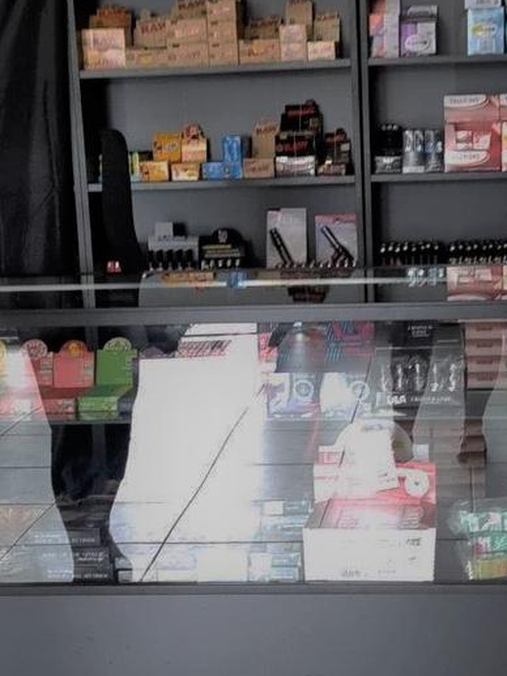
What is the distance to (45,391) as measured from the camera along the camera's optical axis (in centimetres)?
235

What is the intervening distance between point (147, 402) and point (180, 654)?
46 cm

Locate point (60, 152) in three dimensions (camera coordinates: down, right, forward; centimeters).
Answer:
(-62, -65, 419)

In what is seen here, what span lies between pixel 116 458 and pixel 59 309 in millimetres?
361

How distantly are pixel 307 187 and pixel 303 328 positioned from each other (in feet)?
7.74

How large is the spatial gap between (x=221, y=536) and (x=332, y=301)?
20.1 inches

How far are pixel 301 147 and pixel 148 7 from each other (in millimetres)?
780

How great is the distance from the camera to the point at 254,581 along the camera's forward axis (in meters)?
2.24

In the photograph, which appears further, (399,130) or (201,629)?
(399,130)

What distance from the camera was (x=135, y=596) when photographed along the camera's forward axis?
223 centimetres

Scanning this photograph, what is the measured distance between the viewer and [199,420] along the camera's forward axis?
233cm

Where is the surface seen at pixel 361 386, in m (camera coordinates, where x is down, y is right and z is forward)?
(0.09, 0.20, 2.28)

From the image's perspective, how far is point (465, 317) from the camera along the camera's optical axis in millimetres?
2085

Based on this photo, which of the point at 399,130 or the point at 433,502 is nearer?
the point at 433,502

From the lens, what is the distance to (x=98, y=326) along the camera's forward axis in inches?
86.2

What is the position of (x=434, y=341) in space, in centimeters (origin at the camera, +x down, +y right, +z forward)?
(1, 32, 218)

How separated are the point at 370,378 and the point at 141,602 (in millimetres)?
575

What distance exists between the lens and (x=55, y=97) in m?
4.13

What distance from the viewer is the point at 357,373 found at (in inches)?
89.1

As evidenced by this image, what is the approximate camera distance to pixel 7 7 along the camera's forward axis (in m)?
4.12

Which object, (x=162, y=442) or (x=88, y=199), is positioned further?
(x=88, y=199)
